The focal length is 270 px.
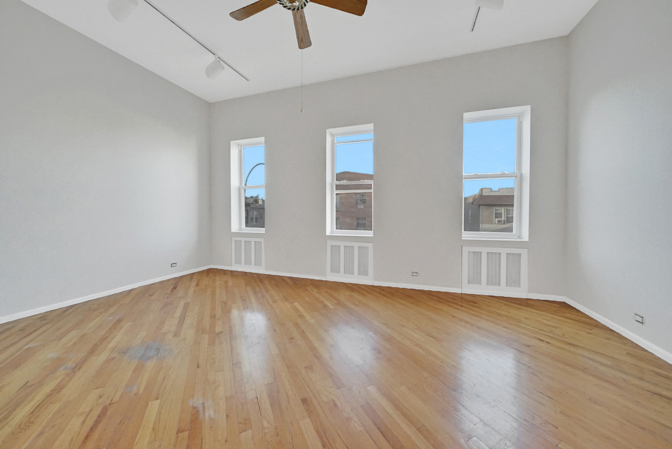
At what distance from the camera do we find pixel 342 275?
14.8 feet

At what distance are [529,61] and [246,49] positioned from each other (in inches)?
147

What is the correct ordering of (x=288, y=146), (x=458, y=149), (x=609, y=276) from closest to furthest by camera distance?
(x=609, y=276)
(x=458, y=149)
(x=288, y=146)

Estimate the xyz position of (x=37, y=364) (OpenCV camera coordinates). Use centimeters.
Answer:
(-221, 104, 202)

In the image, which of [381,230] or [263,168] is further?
[263,168]

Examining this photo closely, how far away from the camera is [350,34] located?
3.38 m

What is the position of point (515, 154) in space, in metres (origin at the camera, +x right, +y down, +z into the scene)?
(2.49, -0.97, 3.79)

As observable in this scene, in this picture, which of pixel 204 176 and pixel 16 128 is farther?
pixel 204 176

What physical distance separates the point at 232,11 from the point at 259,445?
3.91 m

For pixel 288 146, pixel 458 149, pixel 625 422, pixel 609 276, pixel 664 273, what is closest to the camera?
pixel 625 422

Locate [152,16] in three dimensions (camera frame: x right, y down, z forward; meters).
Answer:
(-2.10, -2.39, 3.13)

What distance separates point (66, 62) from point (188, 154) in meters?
1.95

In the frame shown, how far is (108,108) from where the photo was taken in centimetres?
372

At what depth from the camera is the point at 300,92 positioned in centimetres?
473

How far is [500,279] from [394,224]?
1598 millimetres

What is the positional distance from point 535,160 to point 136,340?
15.9 feet

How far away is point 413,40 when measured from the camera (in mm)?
3492

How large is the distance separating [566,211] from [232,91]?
5499 mm

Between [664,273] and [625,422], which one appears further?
[664,273]

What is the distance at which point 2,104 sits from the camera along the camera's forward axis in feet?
9.09

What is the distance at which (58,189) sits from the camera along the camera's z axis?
10.5 ft

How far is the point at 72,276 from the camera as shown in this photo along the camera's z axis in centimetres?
336

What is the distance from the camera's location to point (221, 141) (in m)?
5.41
